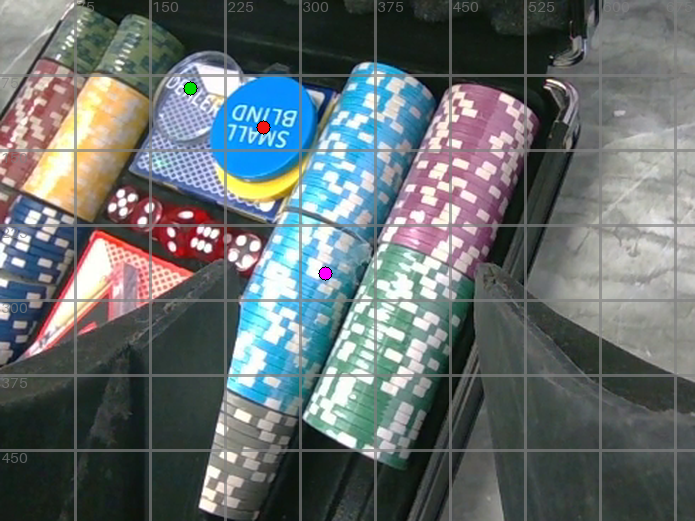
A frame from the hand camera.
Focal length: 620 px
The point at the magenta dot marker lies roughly 7.9 cm from the fingertips.
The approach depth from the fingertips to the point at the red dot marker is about 11.3 cm.
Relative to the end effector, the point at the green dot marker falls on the left.
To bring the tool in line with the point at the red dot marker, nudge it left.
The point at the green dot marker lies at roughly 30.0 cm from the camera.
